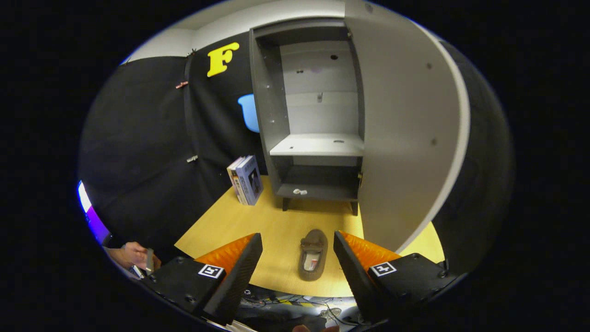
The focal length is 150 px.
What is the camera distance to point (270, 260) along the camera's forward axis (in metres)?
0.424

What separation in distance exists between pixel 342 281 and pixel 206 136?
1168mm

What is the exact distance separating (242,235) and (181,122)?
0.923m

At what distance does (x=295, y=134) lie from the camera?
0.740 meters

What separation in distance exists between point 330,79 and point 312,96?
0.430ft

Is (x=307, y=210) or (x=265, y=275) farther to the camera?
(x=307, y=210)

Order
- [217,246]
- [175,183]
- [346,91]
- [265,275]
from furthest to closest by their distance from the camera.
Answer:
[175,183] → [346,91] → [217,246] → [265,275]

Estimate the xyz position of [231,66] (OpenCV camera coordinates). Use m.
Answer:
(-0.430, -0.777, 0.664)

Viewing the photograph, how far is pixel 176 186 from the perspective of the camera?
76.6 cm

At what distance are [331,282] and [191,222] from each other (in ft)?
3.395

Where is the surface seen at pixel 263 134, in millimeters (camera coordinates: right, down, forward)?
(-114, -139, 469)

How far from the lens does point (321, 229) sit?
0.530 meters

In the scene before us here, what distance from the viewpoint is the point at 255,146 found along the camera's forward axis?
3.029 ft

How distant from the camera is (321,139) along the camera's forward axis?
1.988ft

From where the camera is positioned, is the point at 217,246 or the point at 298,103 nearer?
the point at 217,246

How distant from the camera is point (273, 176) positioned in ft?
1.822

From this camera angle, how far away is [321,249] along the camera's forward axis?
39.0cm

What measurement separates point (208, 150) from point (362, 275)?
1.129 metres

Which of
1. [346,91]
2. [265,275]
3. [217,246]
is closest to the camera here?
[265,275]

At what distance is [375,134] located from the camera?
0.313 m

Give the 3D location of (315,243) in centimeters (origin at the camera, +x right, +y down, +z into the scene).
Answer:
(5.1, 24.0, 39.7)

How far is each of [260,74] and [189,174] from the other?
88.6 cm

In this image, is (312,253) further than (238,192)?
No
